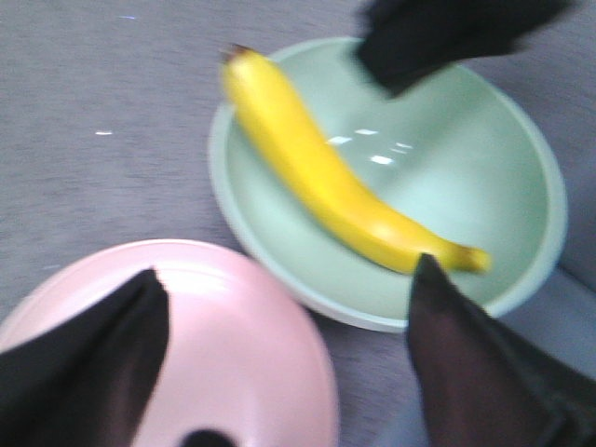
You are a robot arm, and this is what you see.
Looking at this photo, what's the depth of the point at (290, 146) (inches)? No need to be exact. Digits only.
11

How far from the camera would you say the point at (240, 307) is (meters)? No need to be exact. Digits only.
0.30

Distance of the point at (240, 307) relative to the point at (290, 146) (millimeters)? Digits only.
111

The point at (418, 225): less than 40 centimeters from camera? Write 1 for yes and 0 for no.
1

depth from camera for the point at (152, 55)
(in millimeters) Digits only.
424

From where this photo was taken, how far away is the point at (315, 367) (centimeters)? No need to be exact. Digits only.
27

